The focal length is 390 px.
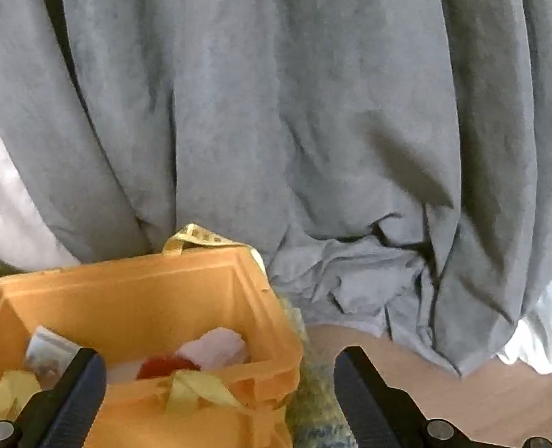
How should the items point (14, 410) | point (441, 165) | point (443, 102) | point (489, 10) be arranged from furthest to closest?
point (441, 165) > point (443, 102) > point (489, 10) > point (14, 410)

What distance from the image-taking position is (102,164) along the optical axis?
0.373 m

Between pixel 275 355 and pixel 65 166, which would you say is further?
pixel 65 166

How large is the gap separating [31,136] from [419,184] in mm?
430

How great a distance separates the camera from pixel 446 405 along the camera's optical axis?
38.3 cm

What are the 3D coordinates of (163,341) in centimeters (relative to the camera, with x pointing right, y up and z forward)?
(-12.9, -13.8, 42.0)

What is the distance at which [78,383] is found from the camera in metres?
0.089

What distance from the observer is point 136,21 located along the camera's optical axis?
32.7cm

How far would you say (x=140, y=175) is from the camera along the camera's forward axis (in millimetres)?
401

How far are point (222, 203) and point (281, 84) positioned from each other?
15.9cm

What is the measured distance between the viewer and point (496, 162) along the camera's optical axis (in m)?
0.335

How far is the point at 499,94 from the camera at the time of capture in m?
0.304

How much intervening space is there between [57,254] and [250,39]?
38.4cm

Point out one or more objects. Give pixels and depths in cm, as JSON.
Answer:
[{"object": "round wooden table", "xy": [526, 412], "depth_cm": 35.4}]

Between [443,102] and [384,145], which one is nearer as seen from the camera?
[443,102]

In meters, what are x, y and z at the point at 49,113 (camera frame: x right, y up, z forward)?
(-0.219, 0.114, 0.321)

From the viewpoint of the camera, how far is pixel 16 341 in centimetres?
33.2

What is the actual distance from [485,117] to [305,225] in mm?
295
